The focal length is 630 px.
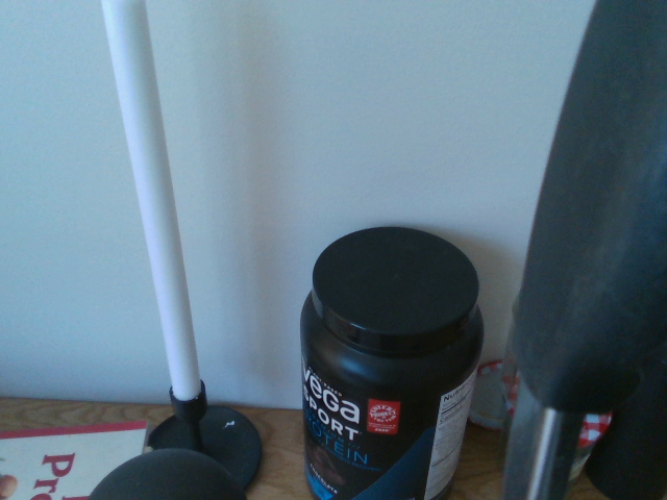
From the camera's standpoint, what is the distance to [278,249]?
1.598 feet

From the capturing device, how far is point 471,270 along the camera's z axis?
1.379ft

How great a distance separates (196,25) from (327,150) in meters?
0.114

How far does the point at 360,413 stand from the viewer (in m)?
0.415

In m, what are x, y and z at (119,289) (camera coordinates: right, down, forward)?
(-0.178, 0.036, 0.523)

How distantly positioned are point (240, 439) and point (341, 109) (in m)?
0.317

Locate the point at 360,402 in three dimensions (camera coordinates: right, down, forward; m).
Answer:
(0.016, 0.102, 0.408)

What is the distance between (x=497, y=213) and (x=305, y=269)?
0.152 metres

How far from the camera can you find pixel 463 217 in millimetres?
463

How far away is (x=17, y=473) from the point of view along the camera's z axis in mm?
525

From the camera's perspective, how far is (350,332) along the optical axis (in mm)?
388

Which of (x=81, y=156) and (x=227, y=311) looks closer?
(x=81, y=156)

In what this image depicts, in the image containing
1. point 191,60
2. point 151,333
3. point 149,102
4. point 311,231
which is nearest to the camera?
point 149,102

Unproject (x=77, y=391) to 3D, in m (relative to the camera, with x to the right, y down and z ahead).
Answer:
(-0.245, 0.139, 0.607)

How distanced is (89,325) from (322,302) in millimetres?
260

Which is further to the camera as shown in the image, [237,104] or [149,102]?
[237,104]

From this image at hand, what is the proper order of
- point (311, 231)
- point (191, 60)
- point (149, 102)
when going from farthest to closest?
point (311, 231)
point (191, 60)
point (149, 102)

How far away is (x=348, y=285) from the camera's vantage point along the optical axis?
407mm

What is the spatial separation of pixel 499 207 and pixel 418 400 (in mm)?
152

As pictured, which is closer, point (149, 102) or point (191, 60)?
point (149, 102)

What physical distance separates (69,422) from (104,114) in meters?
0.317

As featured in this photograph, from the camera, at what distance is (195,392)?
0.491 meters

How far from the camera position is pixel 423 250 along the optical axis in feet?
1.430
